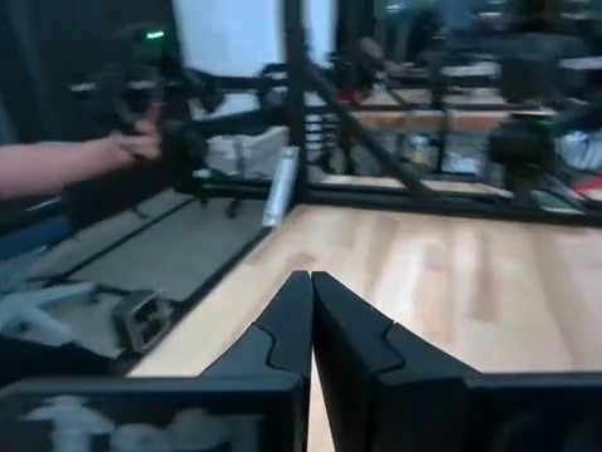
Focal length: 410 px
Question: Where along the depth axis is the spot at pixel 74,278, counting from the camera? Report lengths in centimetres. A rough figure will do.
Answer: 238cm

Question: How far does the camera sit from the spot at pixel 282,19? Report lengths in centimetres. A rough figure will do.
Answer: 66cm

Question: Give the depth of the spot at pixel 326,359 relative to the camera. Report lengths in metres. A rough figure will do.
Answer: 0.09m

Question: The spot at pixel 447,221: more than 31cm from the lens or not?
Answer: yes

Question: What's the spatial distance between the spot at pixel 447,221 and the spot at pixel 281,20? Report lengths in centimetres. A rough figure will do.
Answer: 42cm

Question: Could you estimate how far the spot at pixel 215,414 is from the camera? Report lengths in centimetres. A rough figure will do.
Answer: 3cm

